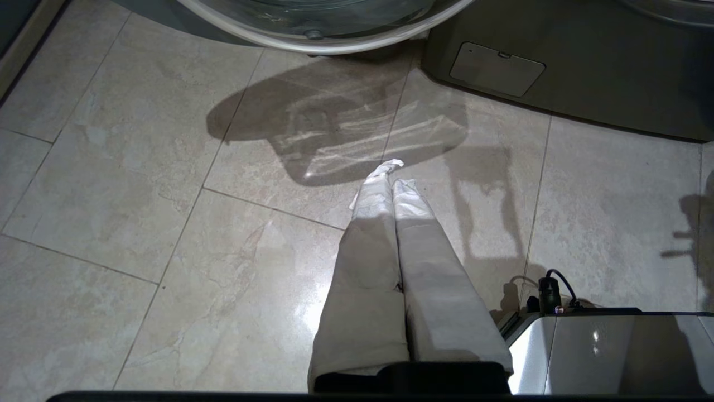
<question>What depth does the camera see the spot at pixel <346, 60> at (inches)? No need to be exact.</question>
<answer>around 33 in</answer>
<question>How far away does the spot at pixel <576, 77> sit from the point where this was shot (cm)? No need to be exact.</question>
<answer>around 68 cm</answer>
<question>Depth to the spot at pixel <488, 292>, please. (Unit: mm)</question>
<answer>around 697 mm</answer>
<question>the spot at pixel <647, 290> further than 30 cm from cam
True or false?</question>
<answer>true</answer>
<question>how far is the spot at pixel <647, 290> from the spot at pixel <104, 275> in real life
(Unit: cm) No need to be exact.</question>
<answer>around 106 cm</answer>
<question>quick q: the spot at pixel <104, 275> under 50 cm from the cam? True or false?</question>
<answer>false</answer>
